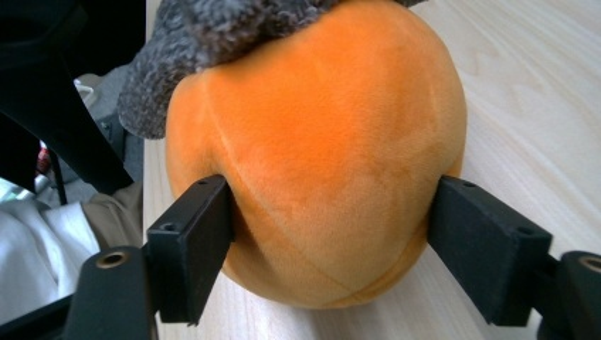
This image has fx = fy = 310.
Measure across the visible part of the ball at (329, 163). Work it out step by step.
Actual size: about 8.0 cm
Opposite edges: (272, 43), (387, 285)
Size in the image = sqrt((387 - 272)^2 + (285 - 43)^2) = 268 px
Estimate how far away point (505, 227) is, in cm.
6.7
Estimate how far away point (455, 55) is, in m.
0.216
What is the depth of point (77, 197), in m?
1.201
